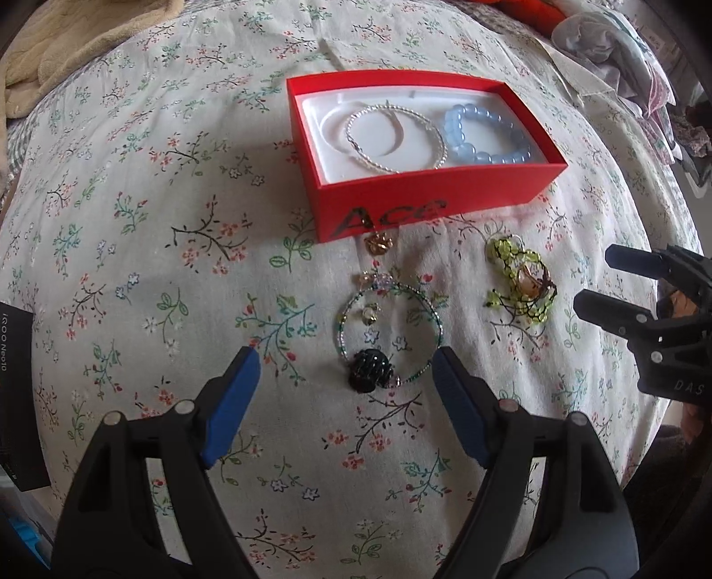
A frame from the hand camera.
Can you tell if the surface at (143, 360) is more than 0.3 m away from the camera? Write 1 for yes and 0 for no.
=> 0
